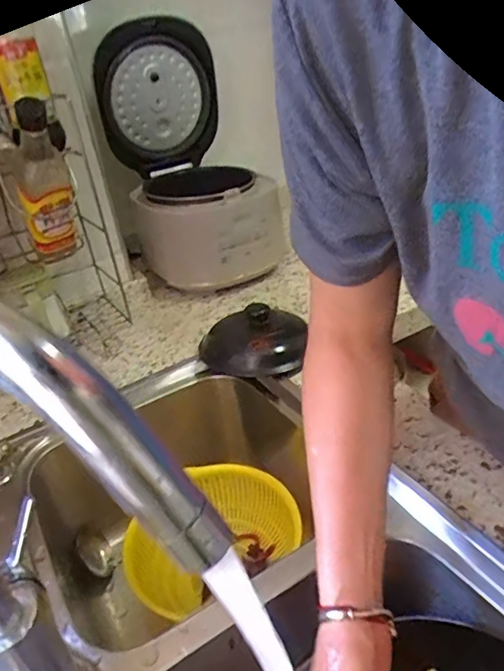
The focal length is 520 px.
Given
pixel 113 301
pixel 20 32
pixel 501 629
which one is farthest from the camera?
pixel 113 301

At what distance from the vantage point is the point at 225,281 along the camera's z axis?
917 millimetres

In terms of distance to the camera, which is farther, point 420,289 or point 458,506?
point 458,506

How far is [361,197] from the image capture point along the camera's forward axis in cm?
31.1

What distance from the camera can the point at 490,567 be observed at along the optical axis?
0.436 m

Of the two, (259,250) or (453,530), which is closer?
(453,530)

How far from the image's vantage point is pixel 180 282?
910 millimetres

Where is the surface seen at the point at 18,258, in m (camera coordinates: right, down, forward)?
(-0.343, -0.114, 0.765)

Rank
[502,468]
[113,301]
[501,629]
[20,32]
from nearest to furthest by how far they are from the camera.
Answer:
[501,629] < [502,468] < [20,32] < [113,301]

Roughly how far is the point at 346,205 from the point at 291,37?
9.6 cm

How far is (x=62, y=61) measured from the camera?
2.352ft

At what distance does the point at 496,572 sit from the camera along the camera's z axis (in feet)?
1.419

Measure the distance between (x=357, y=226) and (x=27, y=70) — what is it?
52.9 centimetres

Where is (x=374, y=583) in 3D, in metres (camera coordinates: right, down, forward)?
(0.090, 0.181, 0.380)

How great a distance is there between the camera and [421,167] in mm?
279

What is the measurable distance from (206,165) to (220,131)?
0.072 m

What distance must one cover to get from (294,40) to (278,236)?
2.214 ft

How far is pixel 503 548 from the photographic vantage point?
1.463 feet

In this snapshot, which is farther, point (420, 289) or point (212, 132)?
point (212, 132)

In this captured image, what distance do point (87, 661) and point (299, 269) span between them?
28.01 inches

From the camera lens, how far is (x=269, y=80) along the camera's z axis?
41.93 inches

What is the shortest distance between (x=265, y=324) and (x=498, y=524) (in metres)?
0.365

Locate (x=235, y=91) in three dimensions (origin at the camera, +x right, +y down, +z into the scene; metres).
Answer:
(-0.032, -0.485, 1.033)
